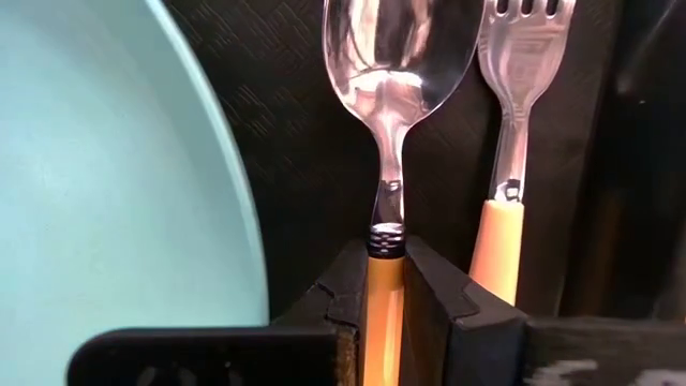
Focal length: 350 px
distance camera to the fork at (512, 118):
10 centimeters
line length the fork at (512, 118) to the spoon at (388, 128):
3 centimeters
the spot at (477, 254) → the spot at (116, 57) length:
12 centimeters
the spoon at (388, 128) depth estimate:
10 centimeters
